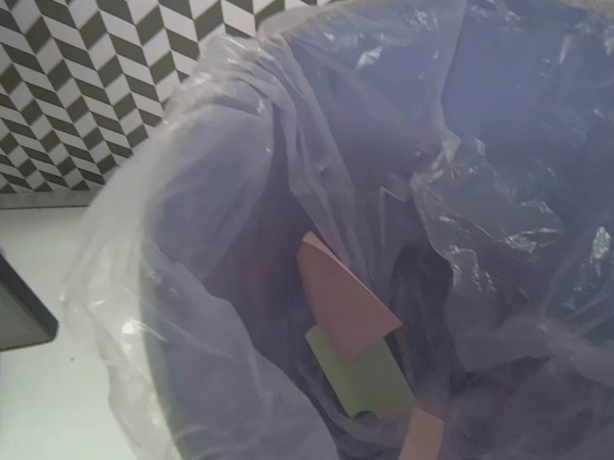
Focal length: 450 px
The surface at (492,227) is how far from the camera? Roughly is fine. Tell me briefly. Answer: 277 mm or so.
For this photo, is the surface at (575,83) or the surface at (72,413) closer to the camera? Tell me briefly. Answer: The surface at (575,83) is in front.
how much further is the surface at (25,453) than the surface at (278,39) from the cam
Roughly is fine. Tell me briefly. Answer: 150 mm behind.
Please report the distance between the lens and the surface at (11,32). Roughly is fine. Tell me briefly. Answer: 330 mm or so.
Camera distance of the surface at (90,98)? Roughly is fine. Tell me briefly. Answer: Somewhere near 398 mm.
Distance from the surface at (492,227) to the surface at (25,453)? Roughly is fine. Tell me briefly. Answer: Just about 402 mm.
